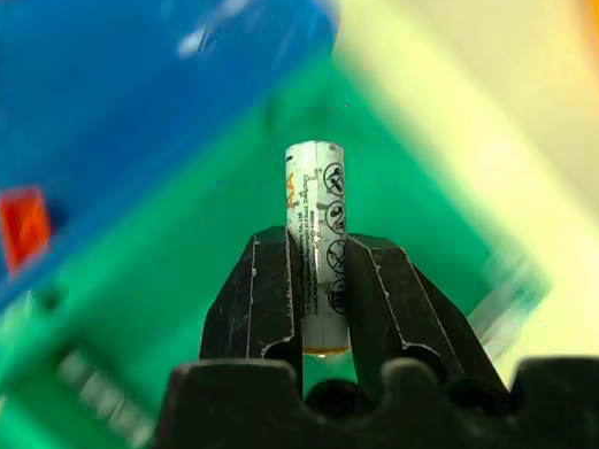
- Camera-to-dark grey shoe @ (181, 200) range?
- No dark grey shoe visible.
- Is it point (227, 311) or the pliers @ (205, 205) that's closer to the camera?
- No pliers in this image.
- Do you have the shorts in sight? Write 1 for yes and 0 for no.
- 0
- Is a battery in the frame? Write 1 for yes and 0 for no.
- 1
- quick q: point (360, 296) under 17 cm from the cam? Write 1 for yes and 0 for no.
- 1
